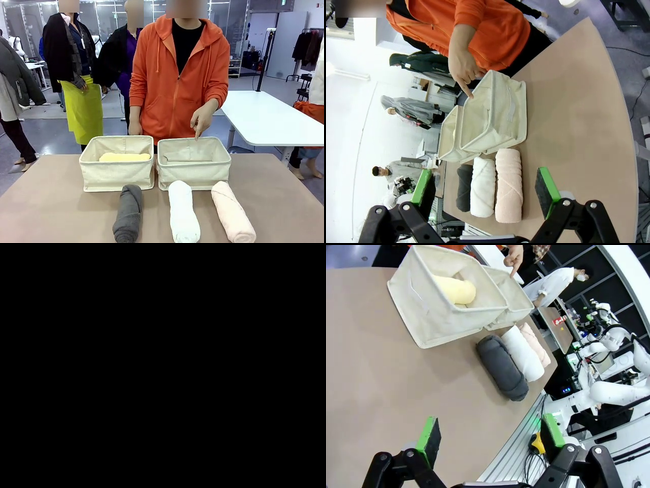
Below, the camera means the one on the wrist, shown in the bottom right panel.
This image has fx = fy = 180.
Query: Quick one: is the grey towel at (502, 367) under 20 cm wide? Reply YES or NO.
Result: YES
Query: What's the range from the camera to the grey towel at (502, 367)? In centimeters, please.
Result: 51.0
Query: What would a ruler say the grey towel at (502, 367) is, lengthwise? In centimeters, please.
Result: 20.7
